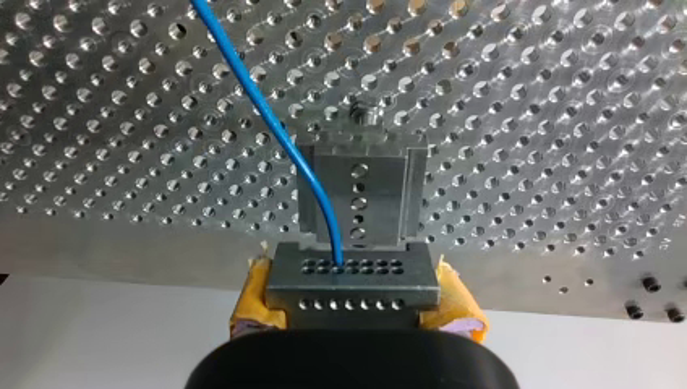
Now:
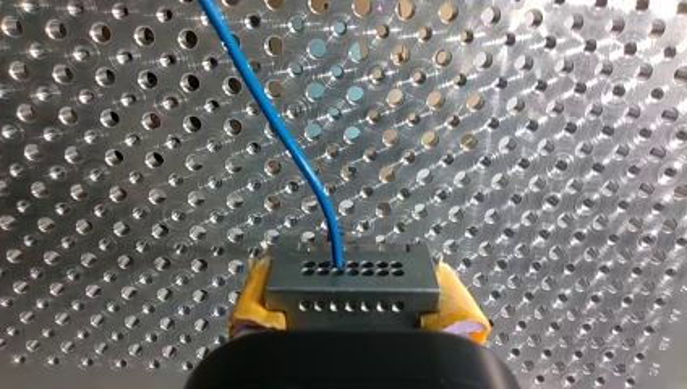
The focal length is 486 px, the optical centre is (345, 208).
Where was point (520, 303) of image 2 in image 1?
[538, 179]
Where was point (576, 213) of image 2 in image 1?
[607, 90]
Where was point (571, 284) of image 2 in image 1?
[592, 162]
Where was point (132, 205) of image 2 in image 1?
[161, 76]
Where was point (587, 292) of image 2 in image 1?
[607, 170]
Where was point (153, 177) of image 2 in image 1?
[178, 49]
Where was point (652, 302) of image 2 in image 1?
[674, 181]
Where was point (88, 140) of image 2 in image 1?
[113, 10]
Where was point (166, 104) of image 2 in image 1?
out of view
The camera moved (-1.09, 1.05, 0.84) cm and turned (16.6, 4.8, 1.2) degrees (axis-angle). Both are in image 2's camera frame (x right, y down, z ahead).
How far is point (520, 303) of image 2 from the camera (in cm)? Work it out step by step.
Match in image 1: (538, 179)
Lens distortion: small
Corrected for the turn = (538, 179) rotated by (-16.6, -4.8, -1.2) degrees = (497, 317)
Disparity in x = 497 - 520 = -23 px
Pixels from centre = 497 - 345 = 152 px
Depth = (focal length · move right - pixels from centre · move ahead) / disparity = (486 · (-1.09) - 152 · 0.84) / (-23) = (-529.74 - 127.68) / (-23) = -657.42 / (-23) = 28.6 cm
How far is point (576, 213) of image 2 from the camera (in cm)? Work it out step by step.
Match in image 1: (607, 90)
Lens distortion: small
Corrected for the turn = (607, 90) rotated by (-16.6, -4.8, -1.2) degrees = (549, 230)
Disparity in x = 549 - 576 = -27 px
Pixels from centre = 549 - 345 = 204 px
Depth = (focal length · move right - pixels from centre · move ahead) / disparity = (486 · (-1.09) - 204 · 0.84) / (-27) = (-529.74 - 171.36) / (-27) = -701.1 / (-27) = 26.0 cm
